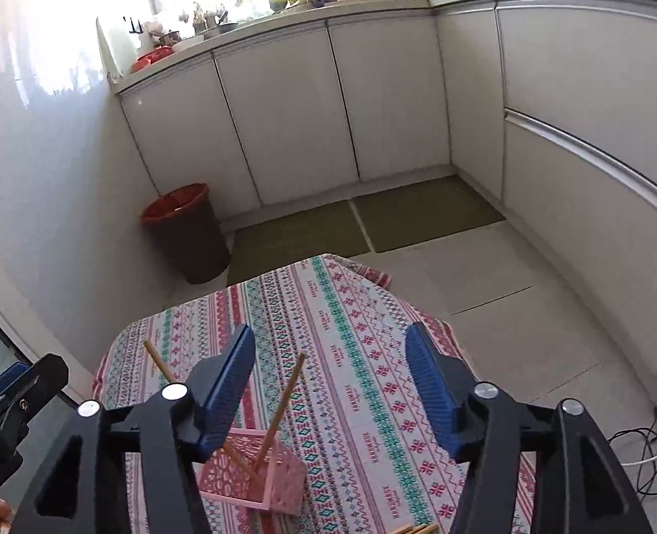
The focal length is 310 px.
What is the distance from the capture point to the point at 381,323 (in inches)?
17.64

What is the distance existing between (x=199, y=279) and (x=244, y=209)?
1.117 feet

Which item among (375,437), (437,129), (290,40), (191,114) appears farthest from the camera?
(437,129)

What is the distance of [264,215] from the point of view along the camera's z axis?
125.5 centimetres

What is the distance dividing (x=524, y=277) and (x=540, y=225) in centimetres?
15.3

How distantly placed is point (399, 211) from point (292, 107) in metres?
0.547

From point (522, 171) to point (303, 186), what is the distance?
2.618 feet

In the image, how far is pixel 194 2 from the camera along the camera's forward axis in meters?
1.048

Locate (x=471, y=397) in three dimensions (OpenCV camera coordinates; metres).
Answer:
(0.039, 0.036, 0.074)

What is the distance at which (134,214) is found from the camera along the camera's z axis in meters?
0.915

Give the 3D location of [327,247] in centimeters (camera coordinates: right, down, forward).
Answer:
(-0.3, -6.6, 106.5)

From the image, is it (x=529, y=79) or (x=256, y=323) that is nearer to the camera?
(x=256, y=323)

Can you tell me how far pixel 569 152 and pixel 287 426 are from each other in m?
0.760

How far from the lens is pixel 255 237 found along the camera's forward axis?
121.9 cm

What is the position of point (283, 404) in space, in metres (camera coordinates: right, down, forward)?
(-0.033, 0.100, 0.211)

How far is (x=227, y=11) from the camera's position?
3.686 ft

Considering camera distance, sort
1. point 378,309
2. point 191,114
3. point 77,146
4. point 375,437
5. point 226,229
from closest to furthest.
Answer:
point 375,437 < point 378,309 < point 77,146 < point 191,114 < point 226,229

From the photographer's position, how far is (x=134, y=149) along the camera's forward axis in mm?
949

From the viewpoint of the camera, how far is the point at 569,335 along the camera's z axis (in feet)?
1.895

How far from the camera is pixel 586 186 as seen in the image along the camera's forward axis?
491 millimetres

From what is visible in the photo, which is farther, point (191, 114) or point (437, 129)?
point (437, 129)

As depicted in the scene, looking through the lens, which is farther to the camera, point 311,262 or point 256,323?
point 311,262

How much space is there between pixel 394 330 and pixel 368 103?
2.926 feet
